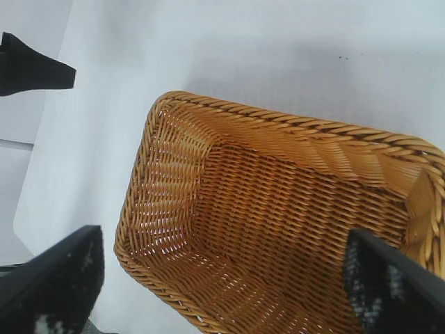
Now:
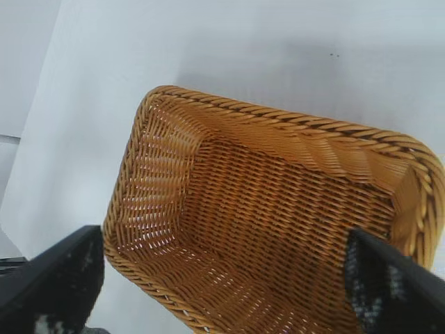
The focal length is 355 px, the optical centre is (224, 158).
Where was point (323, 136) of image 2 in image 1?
[334, 139]
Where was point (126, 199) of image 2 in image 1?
[138, 204]
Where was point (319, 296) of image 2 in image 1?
[333, 301]
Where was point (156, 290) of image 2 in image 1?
[170, 295]
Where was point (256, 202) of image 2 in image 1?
[268, 206]
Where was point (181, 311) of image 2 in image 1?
[195, 317]
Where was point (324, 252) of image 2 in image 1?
[337, 257]
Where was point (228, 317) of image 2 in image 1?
[242, 323]
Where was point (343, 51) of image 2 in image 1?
[352, 53]
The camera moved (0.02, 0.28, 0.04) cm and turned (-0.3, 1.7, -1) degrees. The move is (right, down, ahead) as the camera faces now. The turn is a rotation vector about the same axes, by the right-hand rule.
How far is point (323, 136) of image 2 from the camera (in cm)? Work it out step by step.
In image 1: (334, 139)
Lens distortion: small
Without the rotation = (334, 139) rotated by (0.3, -1.7, 1) degrees = (323, 139)
Disparity in y = 139 − 136 = 3 px, too small to triangulate
Depth by eye ≈ 25.3 cm
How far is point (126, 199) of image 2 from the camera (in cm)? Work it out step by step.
In image 1: (138, 204)
Lens distortion: small
Without the rotation = (138, 204) rotated by (0.3, -1.7, 1) degrees = (126, 201)
Disparity in y = 201 − 199 = 2 px, too small to triangulate
Depth by eye ≈ 36.9 cm
